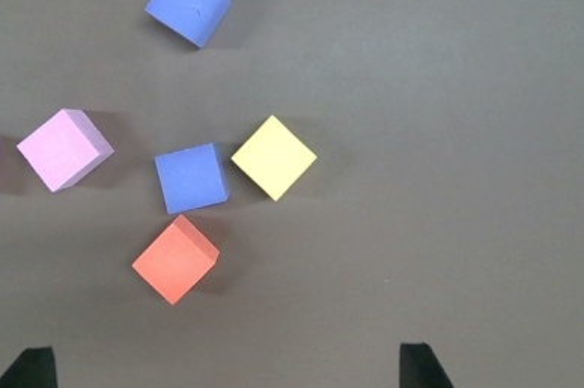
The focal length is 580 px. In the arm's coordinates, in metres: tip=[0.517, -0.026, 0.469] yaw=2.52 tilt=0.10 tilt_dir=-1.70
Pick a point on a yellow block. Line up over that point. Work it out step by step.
Yellow block: at (274, 157)
Where the gripper would land: (272, 192)
Gap right in the picture ≈ 0.004 m
Gap up in the picture ≈ 0.035 m
Picture right, in the arm's axes = (cos(yaw), sin(yaw)) = (cos(2.52), sin(2.52)) = (-0.813, 0.582)
Picture up, in the arm's axes = (-sin(yaw), cos(yaw)) = (-0.582, -0.813)
Move = gap right · picture right + gap up · picture up = 0.004 · (-0.813, 0.582) + 0.035 · (-0.582, -0.813) = (-0.024, -0.026) m
Target = tip + move = (0.517, -0.026) + (-0.024, -0.026) = (0.493, -0.052) m
Distance to move = √((-0.024)² + (-0.026)²) = 0.035 m
Already lined up (within 0.02 m)? 0.035 ≥ 0.02, so no
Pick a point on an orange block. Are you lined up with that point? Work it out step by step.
Orange block: at (181, 254)
Where the gripper would land: (272, 192)
Gap right in the picture ≈ -0.091 m
Gap up in the picture ≈ -0.062 m
Picture right, in the arm's axes = (cos(yaw), sin(yaw)) = (cos(2.52), sin(2.52)) = (-0.813, 0.582)
Picture up, in the arm's axes = (-sin(yaw), cos(yaw)) = (-0.582, -0.813)
Move = gap right · picture right + gap up · picture up = -0.091 · (-0.813, 0.582) + (-0.062) · (-0.582, -0.813) = (0.110, -0.003) m
Target = tip + move = (0.517, -0.026) + (0.110, -0.003) = (0.627, -0.029) m
Distance to move = √(0.110² + (-0.003)²) = 0.110 m
Lined up (within 0.02 m)? 0.110 ≥ 0.02, so no
